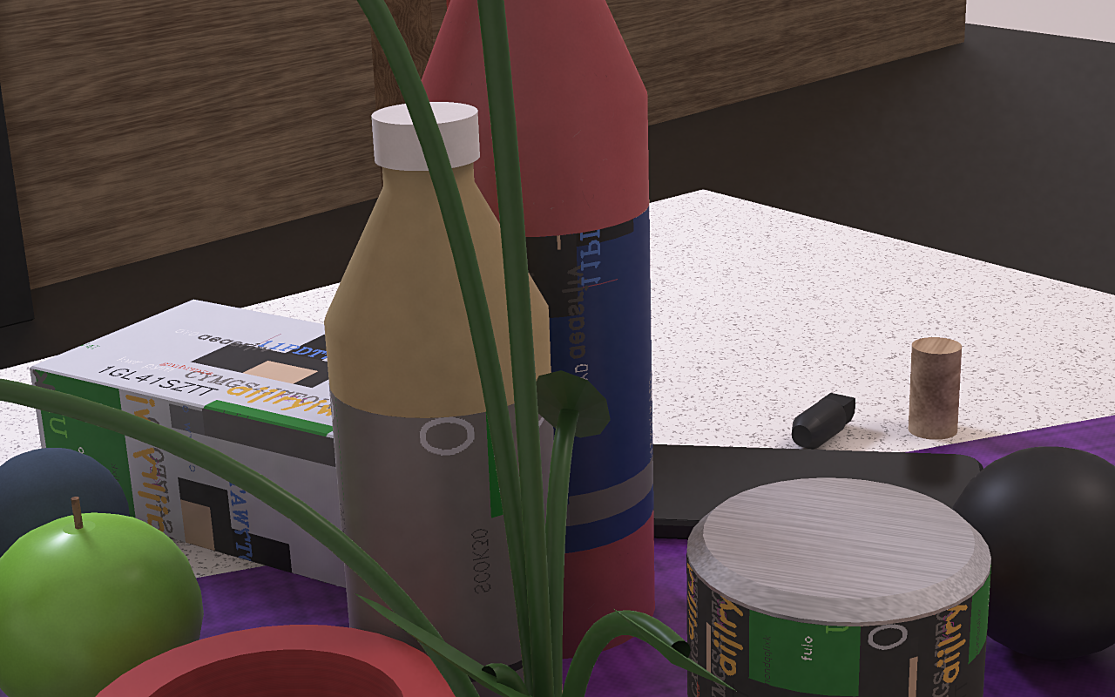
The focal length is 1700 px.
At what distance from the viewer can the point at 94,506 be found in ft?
1.996

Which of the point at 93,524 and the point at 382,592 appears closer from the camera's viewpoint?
the point at 382,592

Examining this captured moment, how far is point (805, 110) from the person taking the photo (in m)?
4.668

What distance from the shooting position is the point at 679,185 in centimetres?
395.7

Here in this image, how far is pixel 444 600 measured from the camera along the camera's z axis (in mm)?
496

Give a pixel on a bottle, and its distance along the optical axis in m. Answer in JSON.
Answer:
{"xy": [426, 401], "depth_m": 0.474}

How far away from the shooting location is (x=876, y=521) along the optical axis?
0.424m

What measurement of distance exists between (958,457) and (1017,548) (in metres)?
0.170

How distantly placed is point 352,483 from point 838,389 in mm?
364

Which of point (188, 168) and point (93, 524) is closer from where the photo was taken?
point (93, 524)

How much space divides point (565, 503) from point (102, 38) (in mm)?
3218

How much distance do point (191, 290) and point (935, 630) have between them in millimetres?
3044

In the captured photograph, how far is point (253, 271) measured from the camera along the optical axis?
3.427 meters

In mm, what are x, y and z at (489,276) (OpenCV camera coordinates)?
(-19, -20, 478)

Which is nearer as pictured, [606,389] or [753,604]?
[753,604]

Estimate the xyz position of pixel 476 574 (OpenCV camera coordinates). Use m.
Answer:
(-0.023, 0.066, 0.494)

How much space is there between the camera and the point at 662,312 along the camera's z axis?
917mm

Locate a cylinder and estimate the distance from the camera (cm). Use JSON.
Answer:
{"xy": [935, 388], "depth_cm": 73.6}

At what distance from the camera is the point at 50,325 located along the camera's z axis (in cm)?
315.0
